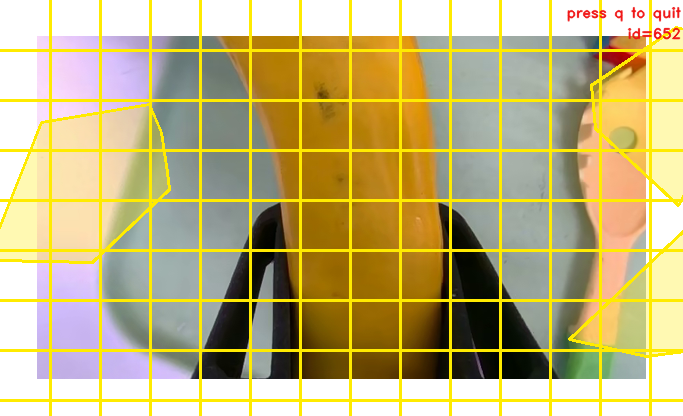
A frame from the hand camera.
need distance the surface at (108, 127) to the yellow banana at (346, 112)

17.7 cm

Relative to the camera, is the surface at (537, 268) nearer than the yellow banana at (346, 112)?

no

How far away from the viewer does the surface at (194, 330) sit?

22.3 cm

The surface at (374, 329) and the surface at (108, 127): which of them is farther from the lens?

the surface at (108, 127)

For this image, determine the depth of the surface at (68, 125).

22.8 cm

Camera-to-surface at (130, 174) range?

22.5 cm

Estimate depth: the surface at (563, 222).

20.2 cm

